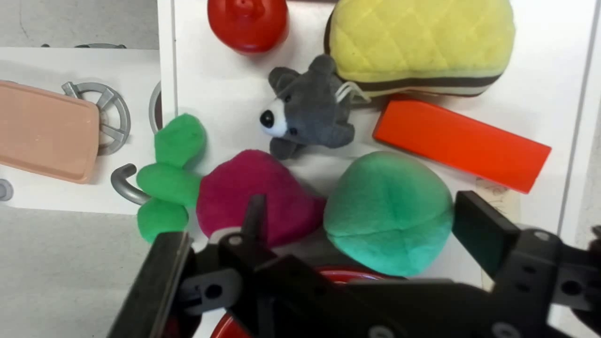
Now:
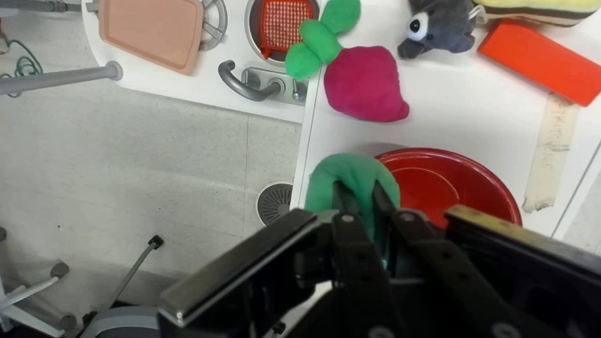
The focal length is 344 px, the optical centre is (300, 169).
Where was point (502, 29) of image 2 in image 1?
[394, 108]
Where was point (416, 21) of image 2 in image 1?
[268, 113]
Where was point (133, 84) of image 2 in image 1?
[25, 203]
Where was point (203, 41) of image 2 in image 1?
[103, 145]
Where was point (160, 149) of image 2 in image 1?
[89, 263]
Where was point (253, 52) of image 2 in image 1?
hidden
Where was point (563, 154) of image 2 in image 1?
hidden
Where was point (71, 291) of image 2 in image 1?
out of view
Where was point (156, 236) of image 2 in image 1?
out of view
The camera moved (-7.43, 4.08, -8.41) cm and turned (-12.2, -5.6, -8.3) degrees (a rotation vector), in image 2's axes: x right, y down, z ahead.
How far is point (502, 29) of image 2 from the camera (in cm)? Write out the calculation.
Same point in image 1: (394, 108)
Lens distortion: small
Corrected for the turn = (394, 108) rotated by (12.2, 5.6, 8.3) degrees = (453, 43)
Shift in x = 453 − 502 = -49 px
Pixels from centre = 453 − 300 = 153 px
Depth = (focal length × move right − pixels from centre × move ahead) ÷ shift = (344 × (-7.43) − 153 × (-8.41)) ÷ (-49) = (-2555.92 − (-1286.73)) ÷ (-49) = -1269.19 ÷ (-49) = 25.9 cm
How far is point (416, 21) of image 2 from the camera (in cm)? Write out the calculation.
Same point in image 1: (268, 113)
Lens distortion: small
Corrected for the turn = (268, 113) rotated by (12.2, 5.6, 8.3) degrees = (315, 33)
Shift in x = 315 − 416 = -101 px
Pixels from centre = 315 − 300 = 15 px
Depth = (focal length × move right − pixels from centre × move ahead) ÷ shift = (344 × (-7.43) − 15 × (-8.41)) ÷ (-101) = (-2555.92 − (-126.15)) ÷ (-101) = -2429.77 ÷ (-101) = 24.1 cm
